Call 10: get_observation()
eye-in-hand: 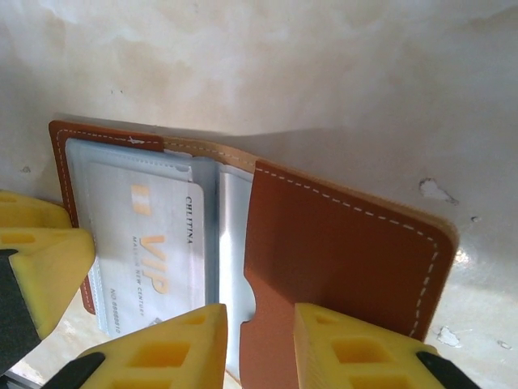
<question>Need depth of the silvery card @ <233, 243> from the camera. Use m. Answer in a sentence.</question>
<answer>The depth is 0.12 m.</answer>
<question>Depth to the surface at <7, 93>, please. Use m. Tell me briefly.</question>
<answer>0.14 m.</answer>
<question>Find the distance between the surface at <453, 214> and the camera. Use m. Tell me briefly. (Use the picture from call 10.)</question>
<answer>0.10 m or so.</answer>
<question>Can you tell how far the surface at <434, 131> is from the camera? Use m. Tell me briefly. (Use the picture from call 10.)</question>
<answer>Estimated at 0.09 m.</answer>
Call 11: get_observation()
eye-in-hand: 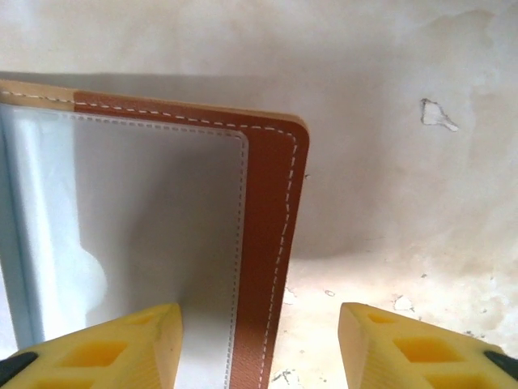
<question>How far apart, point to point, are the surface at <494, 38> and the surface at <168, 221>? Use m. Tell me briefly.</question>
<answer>Best guess: 0.11 m.</answer>
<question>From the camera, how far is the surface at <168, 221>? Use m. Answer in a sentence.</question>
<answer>It's 0.09 m away.</answer>
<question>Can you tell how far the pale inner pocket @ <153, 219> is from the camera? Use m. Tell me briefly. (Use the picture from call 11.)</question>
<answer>0.09 m.</answer>
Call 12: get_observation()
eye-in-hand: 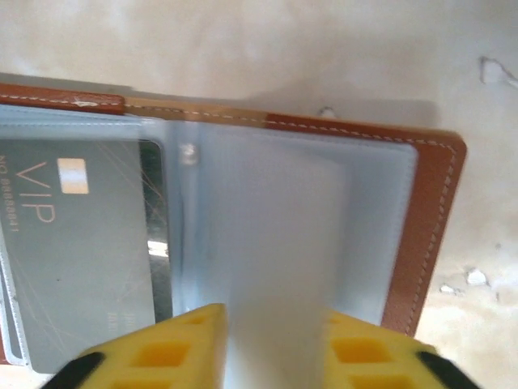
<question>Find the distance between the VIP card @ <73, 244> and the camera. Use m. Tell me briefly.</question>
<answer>Looks like 0.10 m.</answer>
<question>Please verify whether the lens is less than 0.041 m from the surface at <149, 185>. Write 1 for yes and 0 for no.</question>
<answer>0</answer>
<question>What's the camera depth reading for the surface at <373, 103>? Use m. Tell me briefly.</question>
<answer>About 0.10 m.</answer>
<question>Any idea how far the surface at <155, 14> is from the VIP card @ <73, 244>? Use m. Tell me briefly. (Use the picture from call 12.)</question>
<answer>~0.08 m</answer>
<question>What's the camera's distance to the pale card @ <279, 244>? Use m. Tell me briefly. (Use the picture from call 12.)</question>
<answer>Approximately 0.11 m.</answer>
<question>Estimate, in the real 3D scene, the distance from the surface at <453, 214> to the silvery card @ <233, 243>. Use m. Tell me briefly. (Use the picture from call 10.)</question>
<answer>About 0.07 m, straight-line.</answer>
